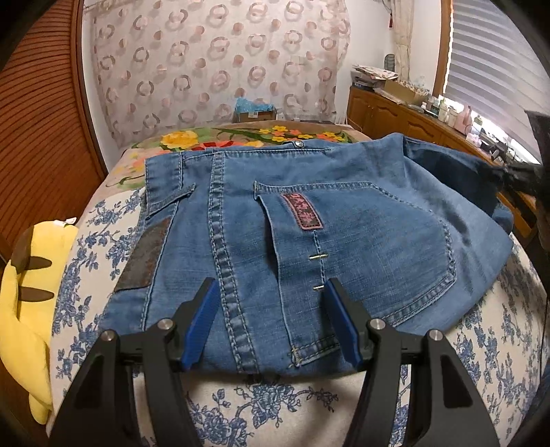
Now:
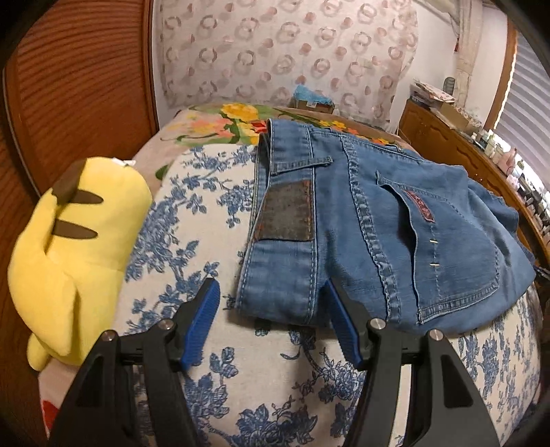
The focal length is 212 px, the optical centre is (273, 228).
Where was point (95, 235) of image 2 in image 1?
[52, 295]
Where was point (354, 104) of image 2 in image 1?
[297, 104]
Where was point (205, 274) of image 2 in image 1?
[95, 325]
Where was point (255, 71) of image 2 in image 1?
[193, 94]
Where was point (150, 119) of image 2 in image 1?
[96, 166]
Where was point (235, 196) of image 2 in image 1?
[119, 247]
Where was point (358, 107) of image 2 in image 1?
[301, 106]
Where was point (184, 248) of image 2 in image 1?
[82, 303]
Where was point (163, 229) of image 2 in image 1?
[71, 289]
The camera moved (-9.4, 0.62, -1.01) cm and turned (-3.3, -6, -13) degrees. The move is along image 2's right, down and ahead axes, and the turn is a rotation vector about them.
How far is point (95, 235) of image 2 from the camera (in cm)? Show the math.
In image 1: (52, 295)
Lens distortion: too large to triangulate
Estimated depth ≈ 25.4 cm
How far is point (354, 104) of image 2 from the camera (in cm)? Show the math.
In image 1: (297, 104)
Lens distortion: too large to triangulate
Estimated depth ≈ 163.3 cm
